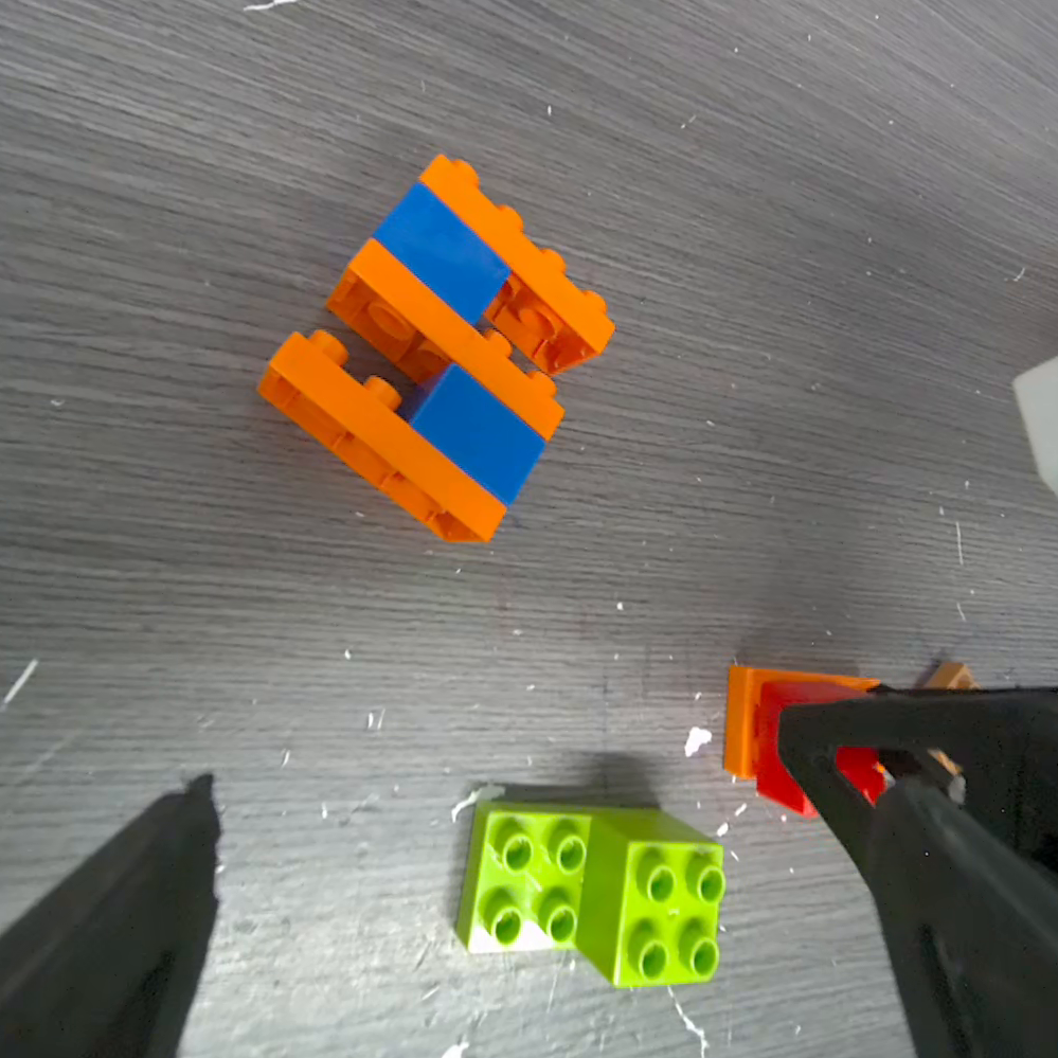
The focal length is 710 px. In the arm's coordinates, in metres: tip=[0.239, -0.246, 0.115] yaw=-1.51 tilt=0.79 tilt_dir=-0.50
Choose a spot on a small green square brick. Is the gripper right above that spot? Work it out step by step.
Small green square brick: pixel (532, 843)
Going straight down, the gripper lands at: (341, 714)
Offset right in the image ≈ 0.048 m
Offset up in the image ≈ -0.032 m
Image right, in the arm's axes = (cos(yaw), sin(yaw)) = (cos(-1.51), sin(-1.51)) = (0.061, -0.998)
Image up, in the arm's axes = (-sin(yaw), cos(yaw)) = (0.998, 0.061)
Move = offset right × image right + offset up × image up = 0.048 × (0.061, -0.998) + (-0.032) × (0.998, 0.061) = (-0.029, -0.050) m
Goal = tip + move = (0.239, -0.246) + (-0.029, -0.050) = (0.210, -0.296) m
Distance to move = √((-0.029)² + (-0.050)²) = 0.058 m
Lined up (within 0.02 m)? 0.058 ≥ 0.02, so no
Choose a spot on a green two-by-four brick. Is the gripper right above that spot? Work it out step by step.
Green two-by-four brick: pixel (595, 878)
Going straight down, the gripper lands at: (341, 714)
Offset right in the image ≈ 0.066 m
Offset up in the image ≈ -0.042 m
Image right, in the arm's axes = (cos(yaw), sin(yaw)) = (cos(-1.51), sin(-1.51)) = (0.061, -0.998)
Image up, in the arm's axes = (-sin(yaw), cos(yaw)) = (0.998, 0.061)
Move = offset right × image right + offset up × image up = 0.066 × (0.061, -0.998) + (-0.042) × (0.998, 0.061) = (-0.038, -0.068) m
Goal = tip + move = (0.239, -0.246) + (-0.038, -0.068) = (0.201, -0.314) m
Distance to move = √((-0.038)² + (-0.068)²) = 0.078 m
Lined up (within 0.02 m)? 0.078 ≥ 0.02, so no
